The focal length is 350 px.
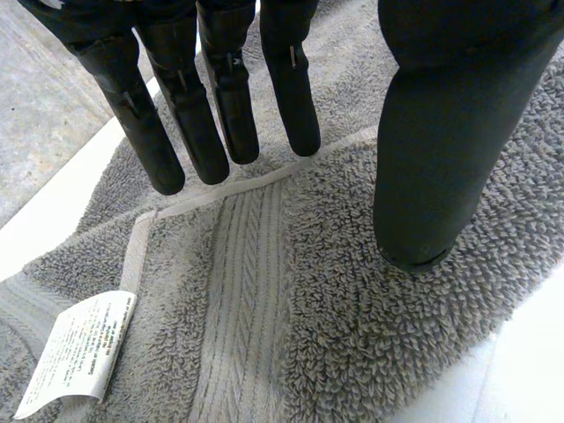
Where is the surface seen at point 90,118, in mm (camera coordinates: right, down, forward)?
(-283, -141, 505)

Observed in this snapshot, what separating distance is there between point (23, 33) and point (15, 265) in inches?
11.71

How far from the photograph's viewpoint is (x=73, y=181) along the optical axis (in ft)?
1.443

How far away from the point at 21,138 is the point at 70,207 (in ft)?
0.463

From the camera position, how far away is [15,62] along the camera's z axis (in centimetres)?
43.5

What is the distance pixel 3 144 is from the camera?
0.437m

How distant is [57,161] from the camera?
0.481 meters

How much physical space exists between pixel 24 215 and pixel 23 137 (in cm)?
10.4

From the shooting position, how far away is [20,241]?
0.398 m

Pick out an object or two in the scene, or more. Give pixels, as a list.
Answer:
- towel (352,335)
- small white printed label (80,353)

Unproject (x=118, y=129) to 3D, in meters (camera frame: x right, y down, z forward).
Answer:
(-0.231, -0.119, 0.484)

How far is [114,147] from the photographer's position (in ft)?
1.484

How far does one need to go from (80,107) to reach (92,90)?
0.031 m

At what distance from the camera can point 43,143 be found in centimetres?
46.7

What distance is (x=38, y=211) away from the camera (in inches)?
16.74
